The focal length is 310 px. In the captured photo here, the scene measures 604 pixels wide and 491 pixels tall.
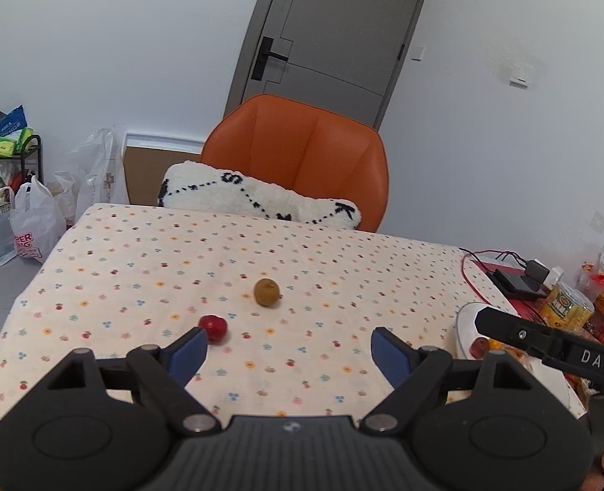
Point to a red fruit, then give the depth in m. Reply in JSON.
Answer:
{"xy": [213, 326], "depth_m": 0.237}

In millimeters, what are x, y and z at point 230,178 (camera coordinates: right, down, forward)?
(-163, -155, 690)

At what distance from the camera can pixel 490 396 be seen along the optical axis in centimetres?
6.0

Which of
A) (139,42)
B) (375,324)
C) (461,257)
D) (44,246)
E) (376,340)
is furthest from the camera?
(139,42)

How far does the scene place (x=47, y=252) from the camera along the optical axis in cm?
102.1

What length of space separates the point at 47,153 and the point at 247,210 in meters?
1.388

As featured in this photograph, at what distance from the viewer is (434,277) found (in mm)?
473

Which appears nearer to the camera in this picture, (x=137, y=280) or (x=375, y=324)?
(x=137, y=280)

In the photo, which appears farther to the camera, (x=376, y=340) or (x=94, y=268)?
(x=94, y=268)

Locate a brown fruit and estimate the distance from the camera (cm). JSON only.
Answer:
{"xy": [266, 292], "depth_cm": 29.8}

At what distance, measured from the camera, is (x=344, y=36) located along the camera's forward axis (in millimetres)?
1367

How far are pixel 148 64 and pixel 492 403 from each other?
5.360 feet

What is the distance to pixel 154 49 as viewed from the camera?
1.140 metres

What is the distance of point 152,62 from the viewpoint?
1174mm

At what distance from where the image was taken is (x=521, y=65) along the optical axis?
83.5 cm

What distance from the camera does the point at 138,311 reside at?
243mm

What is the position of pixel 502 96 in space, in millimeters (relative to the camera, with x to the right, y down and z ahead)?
(807, -602, 948)

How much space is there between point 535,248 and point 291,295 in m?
0.946

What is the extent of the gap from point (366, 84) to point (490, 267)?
1.343 meters
